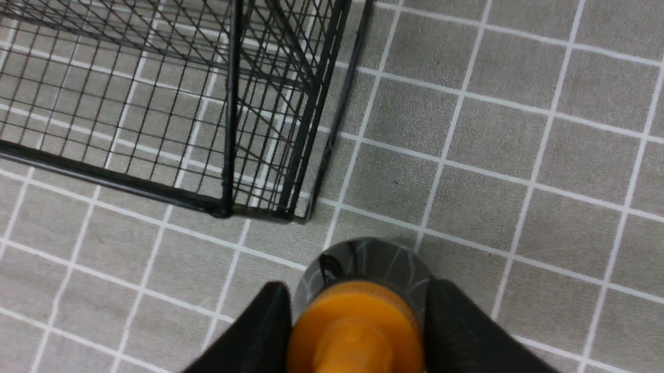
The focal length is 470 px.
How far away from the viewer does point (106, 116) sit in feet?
0.953

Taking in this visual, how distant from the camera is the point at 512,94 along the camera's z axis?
0.864 feet

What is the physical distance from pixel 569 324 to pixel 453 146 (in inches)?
4.36

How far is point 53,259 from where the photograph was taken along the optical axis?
0.281 meters

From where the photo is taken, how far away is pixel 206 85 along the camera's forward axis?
0.286 m

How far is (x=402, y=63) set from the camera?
27.3cm

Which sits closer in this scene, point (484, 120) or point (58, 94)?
point (484, 120)

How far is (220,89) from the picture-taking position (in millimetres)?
284

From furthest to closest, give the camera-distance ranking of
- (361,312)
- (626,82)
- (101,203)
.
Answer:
(101,203)
(626,82)
(361,312)

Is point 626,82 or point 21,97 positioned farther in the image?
point 21,97

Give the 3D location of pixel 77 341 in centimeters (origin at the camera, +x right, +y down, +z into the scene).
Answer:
(-15.3, 8.4, 27.2)

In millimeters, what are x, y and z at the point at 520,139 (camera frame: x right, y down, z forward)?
(98, -31, 260)

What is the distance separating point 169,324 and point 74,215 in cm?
8.9

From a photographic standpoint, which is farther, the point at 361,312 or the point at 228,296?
the point at 228,296

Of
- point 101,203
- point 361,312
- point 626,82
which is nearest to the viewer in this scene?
point 361,312

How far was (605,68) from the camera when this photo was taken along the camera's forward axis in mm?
259

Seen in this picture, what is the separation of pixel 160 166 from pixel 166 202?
0.143 m

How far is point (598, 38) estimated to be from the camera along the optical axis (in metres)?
0.262

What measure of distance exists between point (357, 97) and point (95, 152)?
16.3cm

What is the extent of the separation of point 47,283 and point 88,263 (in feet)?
0.092

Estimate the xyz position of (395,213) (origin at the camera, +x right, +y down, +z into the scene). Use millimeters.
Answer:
(30, 10, 262)

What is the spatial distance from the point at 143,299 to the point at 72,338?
0.048 metres

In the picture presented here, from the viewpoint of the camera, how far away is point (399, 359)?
9.1cm
